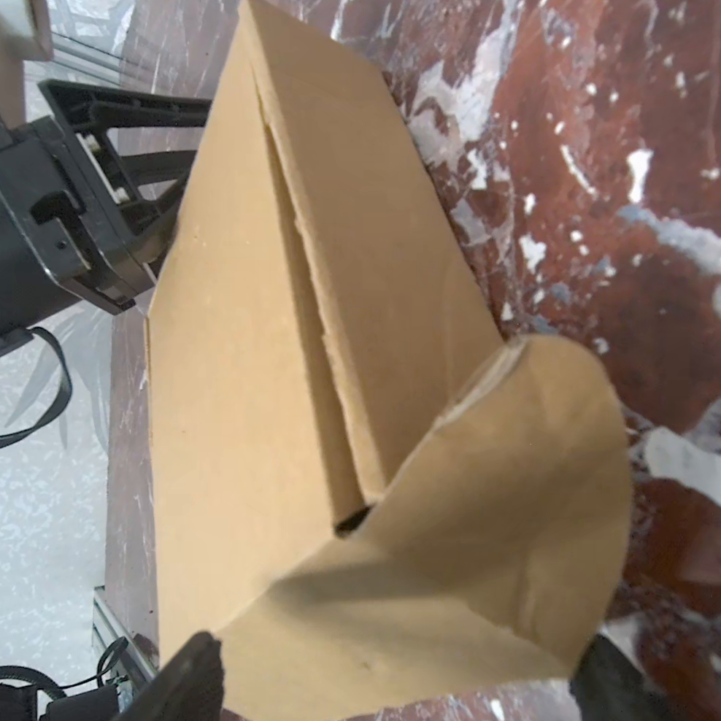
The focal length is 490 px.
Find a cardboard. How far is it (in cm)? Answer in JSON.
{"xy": [344, 393], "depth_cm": 9.6}
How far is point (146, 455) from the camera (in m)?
0.464
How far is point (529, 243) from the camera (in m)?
0.125
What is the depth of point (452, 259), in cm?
13.6
